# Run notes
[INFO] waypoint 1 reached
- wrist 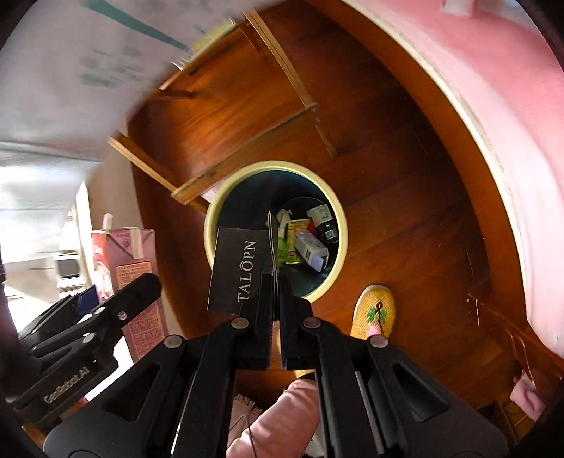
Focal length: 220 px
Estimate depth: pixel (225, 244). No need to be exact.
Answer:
About 15 centimeters from the camera.
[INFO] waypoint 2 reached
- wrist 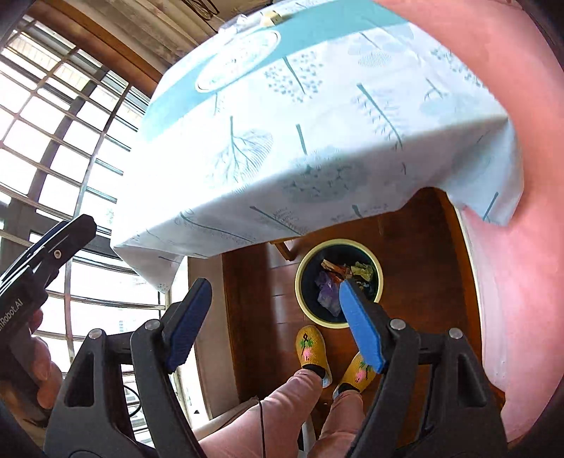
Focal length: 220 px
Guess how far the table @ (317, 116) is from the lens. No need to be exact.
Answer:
Around 20 centimeters.
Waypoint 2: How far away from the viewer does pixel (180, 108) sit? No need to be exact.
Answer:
Maybe 37 centimeters.
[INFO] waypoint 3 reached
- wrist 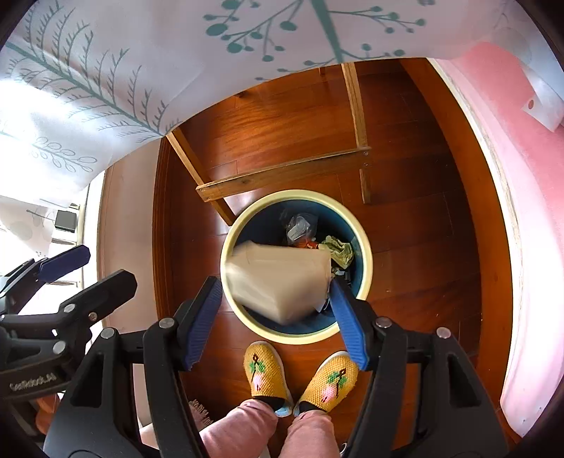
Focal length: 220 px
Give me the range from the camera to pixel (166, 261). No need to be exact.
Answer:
Depth: 70 centimeters.
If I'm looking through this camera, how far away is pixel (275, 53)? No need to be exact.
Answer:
Maybe 6 centimeters.
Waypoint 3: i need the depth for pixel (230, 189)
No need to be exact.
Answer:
Pixel (230, 189) sits about 50 centimeters away.
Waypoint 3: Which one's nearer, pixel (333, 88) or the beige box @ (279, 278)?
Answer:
The beige box @ (279, 278), I think.
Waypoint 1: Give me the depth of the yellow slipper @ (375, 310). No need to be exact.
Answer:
46 centimeters.
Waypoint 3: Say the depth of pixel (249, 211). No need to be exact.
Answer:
Approximately 34 centimeters.
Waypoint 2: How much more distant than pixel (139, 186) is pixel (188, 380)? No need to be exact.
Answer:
Close to 26 centimeters.
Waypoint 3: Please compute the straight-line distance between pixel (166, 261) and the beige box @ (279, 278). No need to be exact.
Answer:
Best guess: 72 centimeters.
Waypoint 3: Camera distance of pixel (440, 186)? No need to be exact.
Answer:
Roughly 47 centimeters.
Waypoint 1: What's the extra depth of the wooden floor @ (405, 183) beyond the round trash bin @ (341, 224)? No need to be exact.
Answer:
17 centimeters, approximately.
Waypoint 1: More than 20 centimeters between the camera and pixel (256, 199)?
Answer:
yes
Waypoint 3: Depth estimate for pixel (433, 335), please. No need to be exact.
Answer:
I'd estimate 6 centimeters.
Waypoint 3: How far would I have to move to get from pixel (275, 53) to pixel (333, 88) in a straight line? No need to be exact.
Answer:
The distance is about 73 centimeters.
